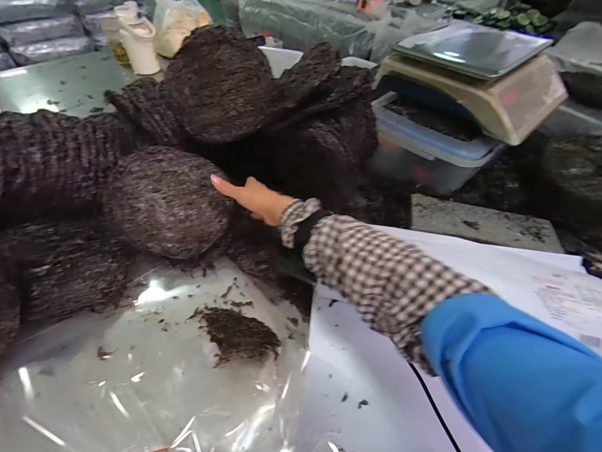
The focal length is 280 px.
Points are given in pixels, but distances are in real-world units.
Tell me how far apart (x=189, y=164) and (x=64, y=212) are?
251mm

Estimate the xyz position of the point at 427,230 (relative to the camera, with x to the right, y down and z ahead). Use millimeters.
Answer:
(266, 11, 592)

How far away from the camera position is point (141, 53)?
104.0 cm

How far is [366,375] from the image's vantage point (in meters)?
0.407

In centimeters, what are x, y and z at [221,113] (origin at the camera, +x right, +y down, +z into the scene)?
(-15.0, -20.9, 51.6)

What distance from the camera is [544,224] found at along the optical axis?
2.026ft

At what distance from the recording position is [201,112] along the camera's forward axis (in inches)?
20.44

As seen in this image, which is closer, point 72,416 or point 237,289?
point 72,416

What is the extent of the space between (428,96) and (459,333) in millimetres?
585

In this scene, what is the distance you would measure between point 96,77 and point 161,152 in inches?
35.26

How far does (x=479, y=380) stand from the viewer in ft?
0.699

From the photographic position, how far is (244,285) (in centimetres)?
51.3

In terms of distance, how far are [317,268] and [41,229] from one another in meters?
0.492

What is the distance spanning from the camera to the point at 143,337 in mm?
432

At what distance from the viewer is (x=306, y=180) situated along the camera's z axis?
0.616 metres

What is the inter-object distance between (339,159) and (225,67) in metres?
0.269

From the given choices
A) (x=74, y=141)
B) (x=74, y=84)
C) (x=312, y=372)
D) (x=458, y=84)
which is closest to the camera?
(x=312, y=372)

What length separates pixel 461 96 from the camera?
571 mm

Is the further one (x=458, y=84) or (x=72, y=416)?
(x=458, y=84)

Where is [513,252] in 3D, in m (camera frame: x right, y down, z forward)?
(0.401, 0.051, 0.532)

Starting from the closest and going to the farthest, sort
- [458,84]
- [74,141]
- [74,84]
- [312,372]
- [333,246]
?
1. [333,246]
2. [312,372]
3. [74,141]
4. [458,84]
5. [74,84]

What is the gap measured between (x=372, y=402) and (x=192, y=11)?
141.8 centimetres

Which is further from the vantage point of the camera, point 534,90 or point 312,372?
point 534,90
